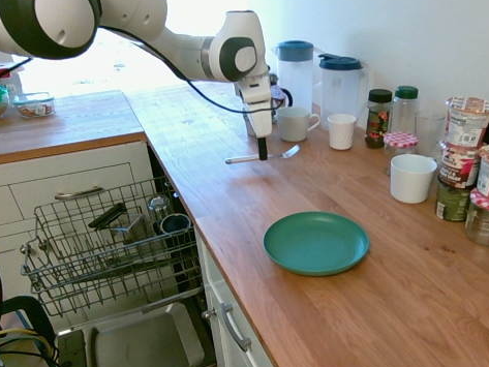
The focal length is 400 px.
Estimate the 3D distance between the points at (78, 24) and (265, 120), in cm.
46.9
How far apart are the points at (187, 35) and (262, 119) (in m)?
0.23
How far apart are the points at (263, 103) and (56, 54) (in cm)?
47.3
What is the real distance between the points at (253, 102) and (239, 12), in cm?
17.9
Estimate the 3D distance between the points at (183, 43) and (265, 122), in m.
0.23
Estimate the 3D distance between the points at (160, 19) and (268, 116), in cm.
31.7
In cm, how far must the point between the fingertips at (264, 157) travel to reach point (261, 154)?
2.1
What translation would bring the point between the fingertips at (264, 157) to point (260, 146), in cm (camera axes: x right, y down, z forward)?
-0.7, -2.3, -3.8
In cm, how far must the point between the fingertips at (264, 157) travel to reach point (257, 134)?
14.6
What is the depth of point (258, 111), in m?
0.88
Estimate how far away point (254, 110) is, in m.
0.88
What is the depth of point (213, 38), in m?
0.79
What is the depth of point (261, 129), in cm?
90.3
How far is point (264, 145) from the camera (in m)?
1.01
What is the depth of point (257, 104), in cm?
88.6
